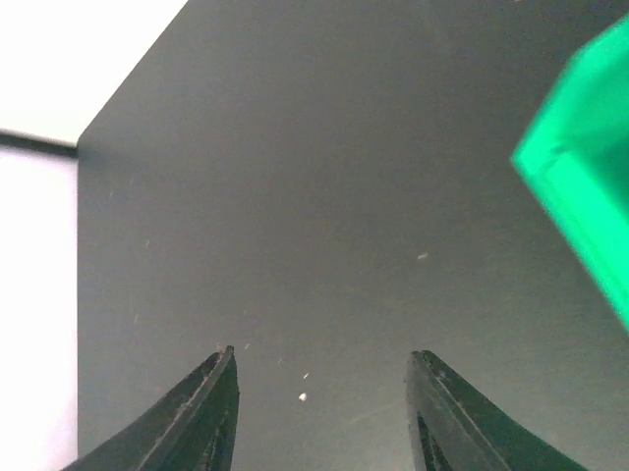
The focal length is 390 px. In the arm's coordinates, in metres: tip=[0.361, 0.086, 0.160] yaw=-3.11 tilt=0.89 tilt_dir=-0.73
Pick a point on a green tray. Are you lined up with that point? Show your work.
Green tray: at (571, 157)
Spot straight below the gripper: (508, 319)
Gap right in the image ≈ 0.041 m
Gap up in the image ≈ 0.071 m
Image right, in the arm's axes = (cos(yaw), sin(yaw)) = (cos(-3.11), sin(-3.11)) = (-1.000, -0.032)
Image up, in the arm's axes = (-sin(yaw), cos(yaw)) = (0.032, -1.000)
Move = gap right · image right + gap up · image up = 0.041 · (-1.000, -0.032) + 0.071 · (0.032, -1.000) = (-0.039, -0.072) m
New position = tip + move = (0.361, 0.086) + (-0.039, -0.072) = (0.322, 0.014) m
Length of the move = √((-0.039)² + (-0.072)²) = 0.082 m
Lined up (within 0.02 m)? 0.082 ≥ 0.02, so no
